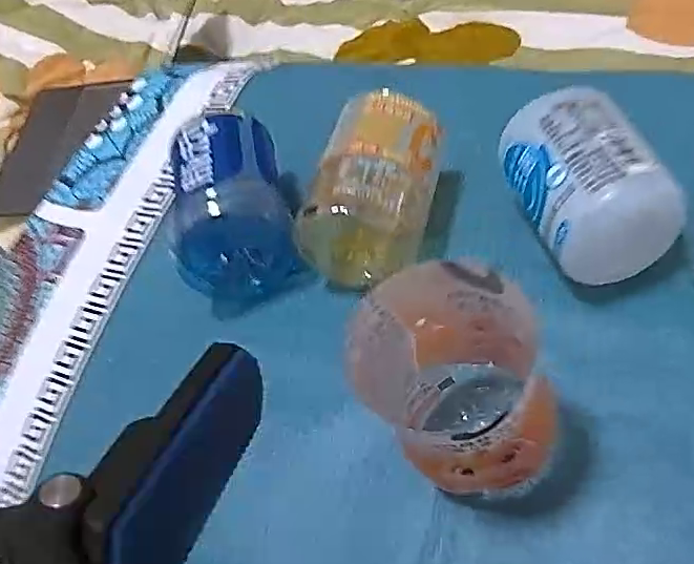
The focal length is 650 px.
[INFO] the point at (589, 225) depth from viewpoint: 240 mm
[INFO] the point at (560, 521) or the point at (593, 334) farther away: the point at (593, 334)
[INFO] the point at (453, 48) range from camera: 714 mm
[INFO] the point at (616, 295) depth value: 272 mm
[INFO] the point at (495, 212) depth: 323 mm
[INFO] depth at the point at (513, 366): 184 mm
